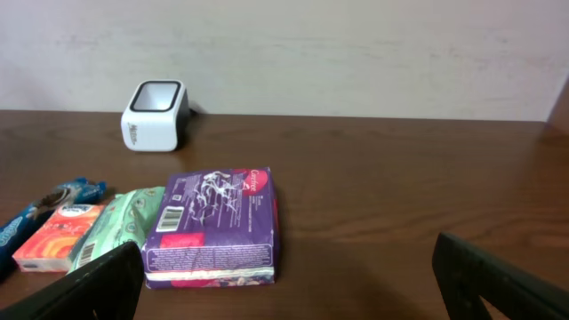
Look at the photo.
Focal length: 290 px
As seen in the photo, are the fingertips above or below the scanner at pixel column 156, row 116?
Below.
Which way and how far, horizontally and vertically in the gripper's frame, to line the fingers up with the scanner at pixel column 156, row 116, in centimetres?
19.7 centimetres left, then 5.4 centimetres down.
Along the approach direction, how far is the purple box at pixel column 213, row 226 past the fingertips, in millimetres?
About 136 millimetres.
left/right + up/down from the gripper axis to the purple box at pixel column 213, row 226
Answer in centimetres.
6.1 centimetres left, then 9.0 centimetres down.
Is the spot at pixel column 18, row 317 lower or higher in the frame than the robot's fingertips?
Lower.
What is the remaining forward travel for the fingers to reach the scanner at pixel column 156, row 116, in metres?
About 0.362 metres.
